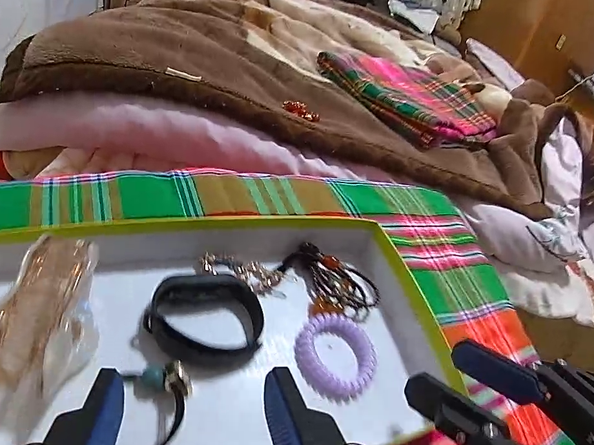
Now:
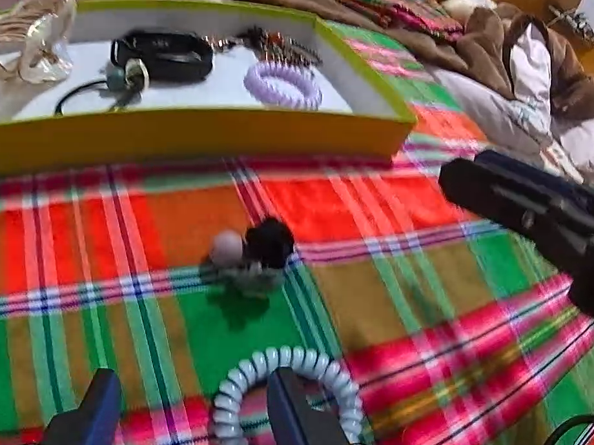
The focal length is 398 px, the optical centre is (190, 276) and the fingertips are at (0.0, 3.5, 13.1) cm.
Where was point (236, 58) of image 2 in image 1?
[286, 298]
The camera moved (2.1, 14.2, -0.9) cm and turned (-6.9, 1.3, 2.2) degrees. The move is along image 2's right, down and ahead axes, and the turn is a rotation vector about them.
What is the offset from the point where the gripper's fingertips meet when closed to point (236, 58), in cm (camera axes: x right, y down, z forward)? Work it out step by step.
In image 1: (286, 298)
Lens distortion: too large to triangulate
Depth ≈ 26.0 cm
Right of the camera ≈ 3.4 cm
Down from the camera ≈ -16.1 cm
From the fingertips = (right, down, depth) - fingertips = (3.4, -16.1, 26.0) - (0.0, 3.5, 13.1) = (3.4, -19.6, 12.9) cm
Between the fingers? no
